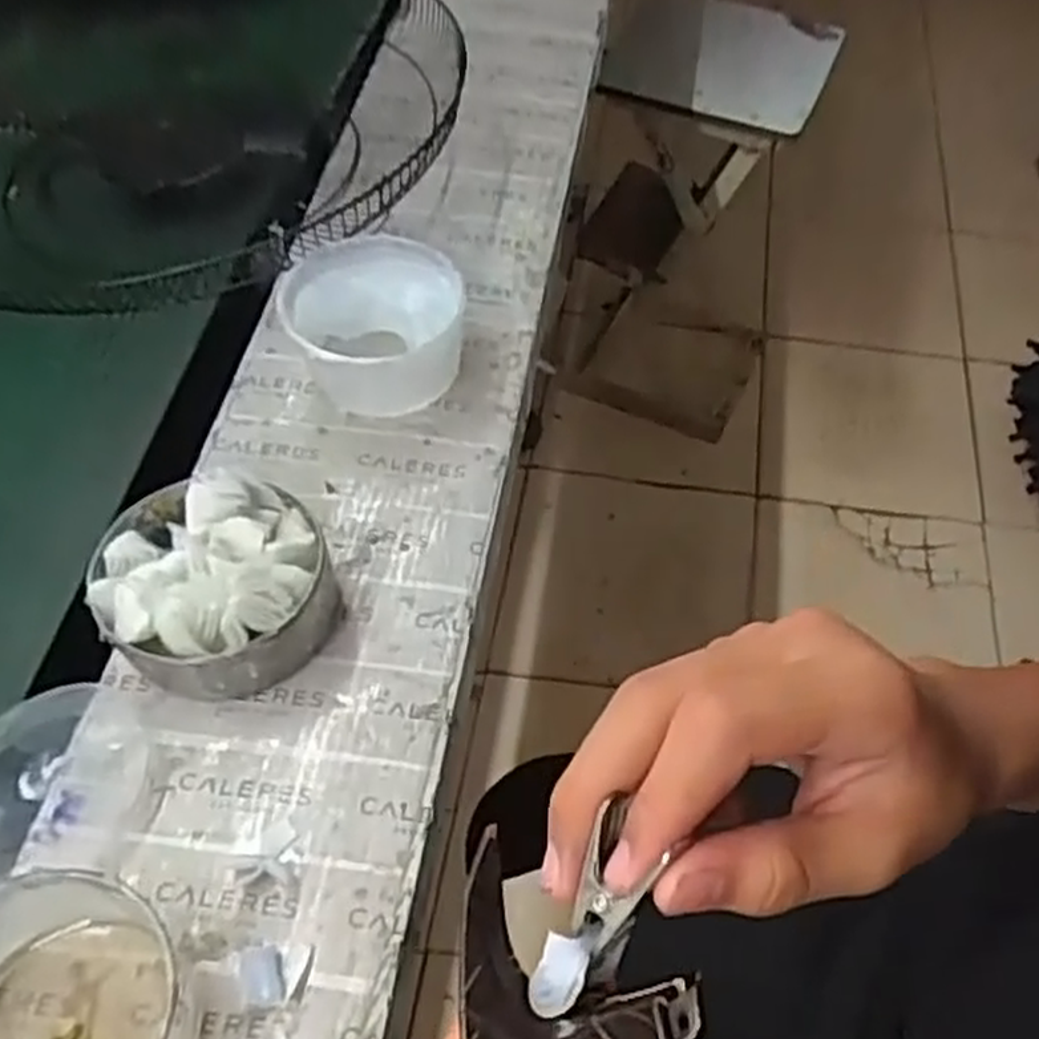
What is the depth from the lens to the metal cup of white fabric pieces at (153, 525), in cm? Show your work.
Edge pixels: (87, 591), (341, 591)
Actual span across the line of sight: about 14.0 cm
Span in the image = 341 - 87 = 254 px
Focal length: about 980 px
Depth = focal length * actual span / span in the image = 980 * 14.0 / 254 = 54.0 cm
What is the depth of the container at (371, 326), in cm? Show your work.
Edge pixels: (276, 314), (464, 314)
Actual span across the line of sight: about 12.6 cm
Span in the image = 464 - 276 = 188 px
Depth = focal length * actual span / span in the image = 980 * 12.6 / 188 = 65.7 cm
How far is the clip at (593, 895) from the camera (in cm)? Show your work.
Edge pixels: (666, 851), (550, 1019)
Actual span across the line of sight: about 4.7 cm
Span in the image = sqrt((666 - 550)^2 + (1019 - 851)^2) = 204 px
Depth = focal length * actual span / span in the image = 980 * 4.7 / 204 = 22.6 cm
